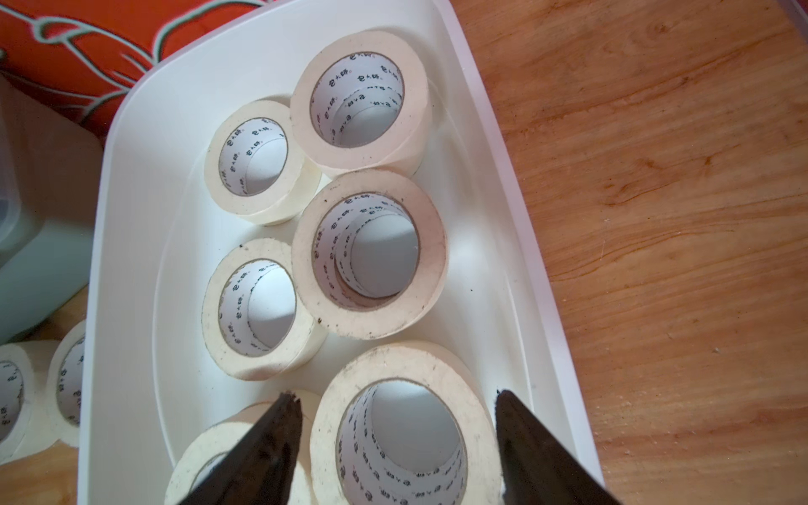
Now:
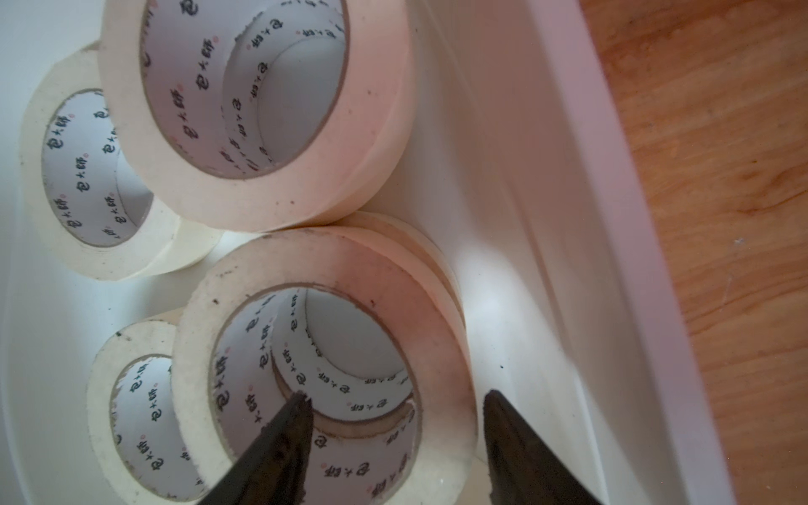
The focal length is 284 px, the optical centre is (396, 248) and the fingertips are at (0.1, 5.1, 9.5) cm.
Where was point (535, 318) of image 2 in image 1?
[495, 259]
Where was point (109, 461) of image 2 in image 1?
[211, 331]
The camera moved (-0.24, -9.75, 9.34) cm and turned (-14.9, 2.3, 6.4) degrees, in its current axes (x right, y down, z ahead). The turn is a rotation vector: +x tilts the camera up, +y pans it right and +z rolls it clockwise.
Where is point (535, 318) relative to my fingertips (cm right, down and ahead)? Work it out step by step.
In image 1: (495, 259)
Lens distortion: small
With the camera's turn undone = (495, 259) rotated by (14.9, -2.3, -6.4) degrees = (481, 174)
Parallax in y = 174 − 318 = -144 px
Pixels from centre = 174 − 248 = -74 px
Depth = (focal length × move down − pixels from centre × move ahead) / parallax = (284 × (-9.75) − (-74) × 9.34) / (-144) = (-2769 − (-691.16)) / (-144) = -2077.84 / (-144) = 14.4 cm
Right of the camera ≈ 7.1 cm
Down from the camera ≈ 3.4 cm
Offset = (right, down, depth) − fingertips = (7.1, 3.4, 14.4) − (0.1, 5.1, 9.5) = (7.0, -1.7, 4.9) cm
Is that point where the fingertips would close? no
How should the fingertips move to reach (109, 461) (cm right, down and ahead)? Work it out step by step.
In image 1: (211, 331)
Lens distortion: small
With the camera's turn undone = (211, 331) rotated by (14.9, -2.3, -6.4) degrees = (210, 276)
Parallax in y = 276 − 461 = -185 px
Pixels from centre = 276 − 248 = 28 px
Depth = (focal length × move down − pixels from centre × move ahead) / parallax = (284 × (-9.75) − 28 × 9.34) / (-185) = (-2769 − 261.52) / (-185) = -3030.52 / (-185) = 16.4 cm
Right of the camera ≈ -16.7 cm
Down from the camera ≈ 11.6 cm
Offset = (right, down, depth) − fingertips = (-16.7, 11.6, 16.4) − (0.1, 5.1, 9.5) = (-16.8, 6.5, 6.9) cm
Is that point where the fingertips would close? no
